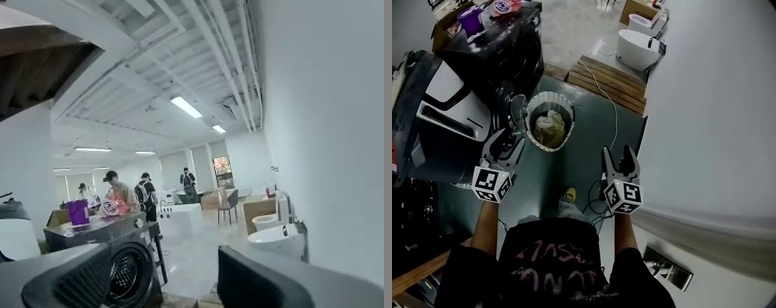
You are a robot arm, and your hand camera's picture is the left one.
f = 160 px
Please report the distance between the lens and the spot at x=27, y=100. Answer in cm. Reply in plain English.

The range from the camera to the spot at x=27, y=100 is 126.2 centimeters.

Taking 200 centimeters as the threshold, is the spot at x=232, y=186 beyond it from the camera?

Yes

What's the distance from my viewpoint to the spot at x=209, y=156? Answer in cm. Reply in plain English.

The spot at x=209, y=156 lies at roughly 525.6 centimeters from the camera.

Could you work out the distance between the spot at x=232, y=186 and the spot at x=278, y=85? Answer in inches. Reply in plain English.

The actual distance between the spot at x=232, y=186 and the spot at x=278, y=85 is close to 148.3 inches.

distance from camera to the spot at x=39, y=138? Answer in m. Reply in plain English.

The camera is separated from the spot at x=39, y=138 by 1.565 meters.

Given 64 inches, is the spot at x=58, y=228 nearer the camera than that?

Yes

